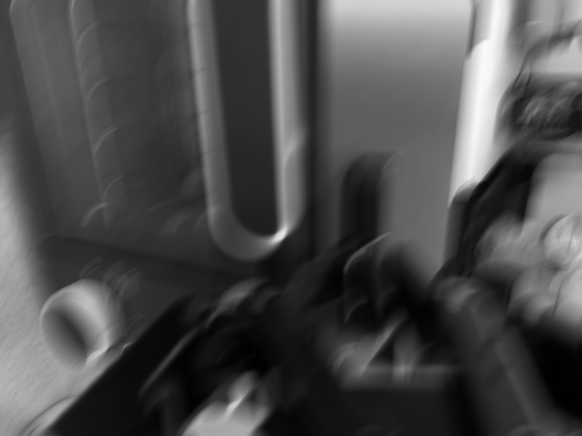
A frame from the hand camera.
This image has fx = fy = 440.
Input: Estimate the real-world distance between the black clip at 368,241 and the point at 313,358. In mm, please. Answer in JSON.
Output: {"answer_mm": 95}
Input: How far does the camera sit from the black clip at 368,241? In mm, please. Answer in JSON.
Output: {"answer_mm": 182}
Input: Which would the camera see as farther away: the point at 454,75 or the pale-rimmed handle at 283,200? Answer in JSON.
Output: {"answer": "point at 454,75"}
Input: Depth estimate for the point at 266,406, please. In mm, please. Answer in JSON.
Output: {"answer_mm": 107}
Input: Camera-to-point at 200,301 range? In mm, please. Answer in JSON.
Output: {"answer_mm": 118}
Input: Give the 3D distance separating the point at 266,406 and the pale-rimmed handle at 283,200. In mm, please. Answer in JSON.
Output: {"answer_mm": 55}
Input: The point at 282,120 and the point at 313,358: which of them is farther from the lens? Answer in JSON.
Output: {"answer": "point at 282,120"}
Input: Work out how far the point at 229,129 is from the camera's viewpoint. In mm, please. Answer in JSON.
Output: {"answer_mm": 123}
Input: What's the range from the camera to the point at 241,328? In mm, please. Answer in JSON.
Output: {"answer_mm": 118}
